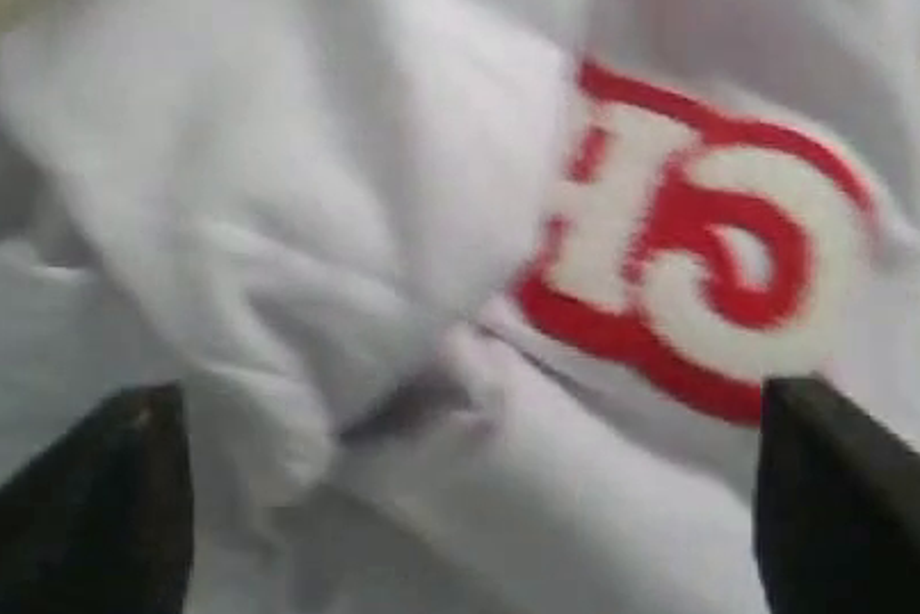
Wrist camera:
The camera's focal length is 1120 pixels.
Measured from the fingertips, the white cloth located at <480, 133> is 6.3 inches away.
